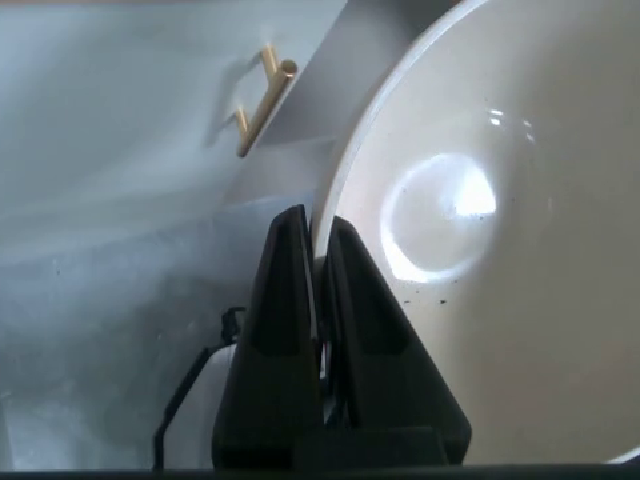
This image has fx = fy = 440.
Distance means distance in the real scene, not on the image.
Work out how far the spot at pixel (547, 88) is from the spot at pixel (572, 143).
26 mm
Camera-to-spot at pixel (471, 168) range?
177 mm
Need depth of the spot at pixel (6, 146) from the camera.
308 mm
